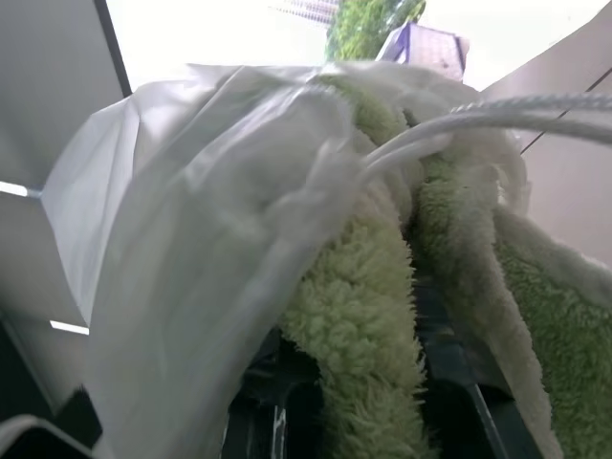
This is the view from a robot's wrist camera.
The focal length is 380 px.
1. What's the spatial distance between point (292, 317) and the small light-green fluffy terry towel seen at (368, 316), in cm? Return JSON.
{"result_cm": 1.3}
2. Looking at this photo, what's the depth of point (400, 420), in cm? Return JSON.
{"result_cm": 5.7}
3. Quick one: depth of point (389, 297), in cm? Return JSON.
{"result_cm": 6.1}
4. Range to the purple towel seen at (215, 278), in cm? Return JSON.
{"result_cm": null}
